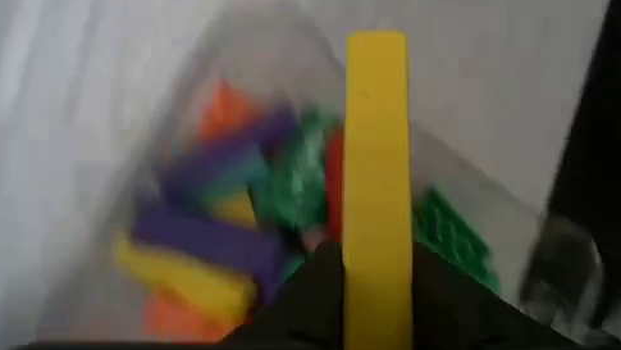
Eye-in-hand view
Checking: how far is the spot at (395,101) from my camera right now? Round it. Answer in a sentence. The image puts the spot at (395,101) at a depth of 9 centimetres.
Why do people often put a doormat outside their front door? To wipe dirt off shoes
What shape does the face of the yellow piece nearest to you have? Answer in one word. Rectangular
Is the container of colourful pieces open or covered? The container is open at the top, with the pieces inside it showing.
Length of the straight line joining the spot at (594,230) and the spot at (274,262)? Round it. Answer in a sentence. The segment joining the spot at (594,230) and the spot at (274,262) has a length of 57 centimetres.
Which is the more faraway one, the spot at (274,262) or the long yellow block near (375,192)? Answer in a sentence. As for the spot at (274,262) and the long yellow block near (375,192), the farther away is the spot at (274,262).
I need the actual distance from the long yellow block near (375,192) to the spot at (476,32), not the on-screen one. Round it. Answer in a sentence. The actual distance between the long yellow block near (375,192) and the spot at (476,32) is close to 29 centimetres.
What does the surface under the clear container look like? Pale grey or whitish
